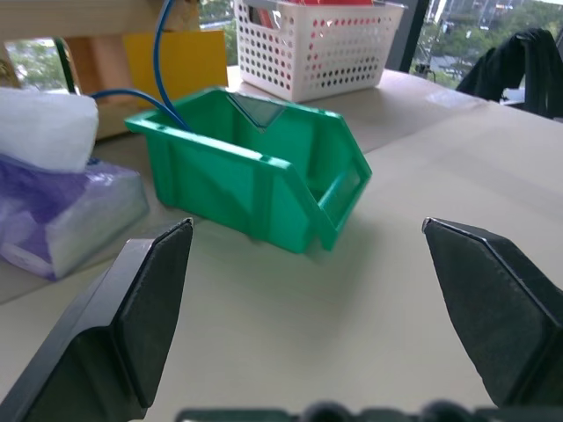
| shallower of the point at 343,291 and the point at 545,334 | The point at 545,334. |
| Euclidean distance the point at 193,21 to the point at 194,29 | 0.008 metres. |
| the point at 343,291 distance from the point at 252,30 | 0.455 metres. |
| the point at 184,230 z-depth | 0.097 metres. |
| depth reading for the point at 252,30 | 0.530 metres. |
| farther of the point at 193,21 and the point at 238,22 | The point at 238,22. |
| distance the point at 238,22 to the point at 545,334 | 0.596 metres. |
